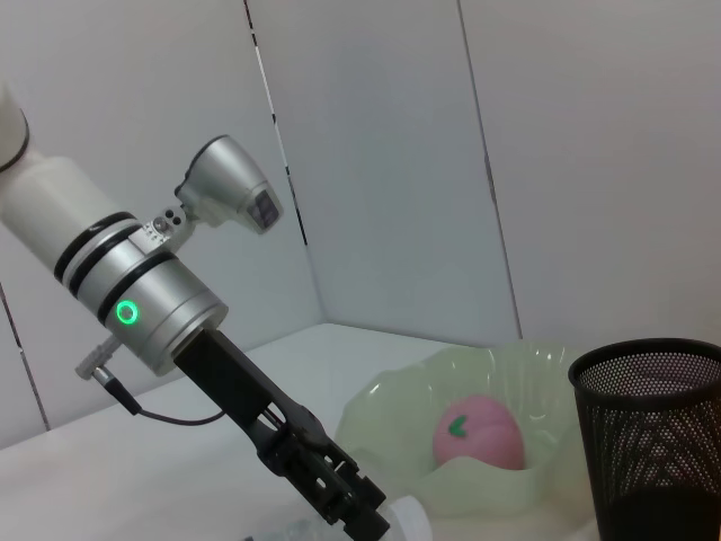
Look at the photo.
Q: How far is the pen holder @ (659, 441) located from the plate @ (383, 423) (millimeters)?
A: 247 millimeters
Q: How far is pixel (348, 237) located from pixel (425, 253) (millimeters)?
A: 152 millimeters
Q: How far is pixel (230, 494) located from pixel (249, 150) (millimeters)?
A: 523 millimeters
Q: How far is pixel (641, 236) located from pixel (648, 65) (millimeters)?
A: 132 millimeters
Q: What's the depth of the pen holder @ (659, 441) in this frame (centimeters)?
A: 33.4 centimeters
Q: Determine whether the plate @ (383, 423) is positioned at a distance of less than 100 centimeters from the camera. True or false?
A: True
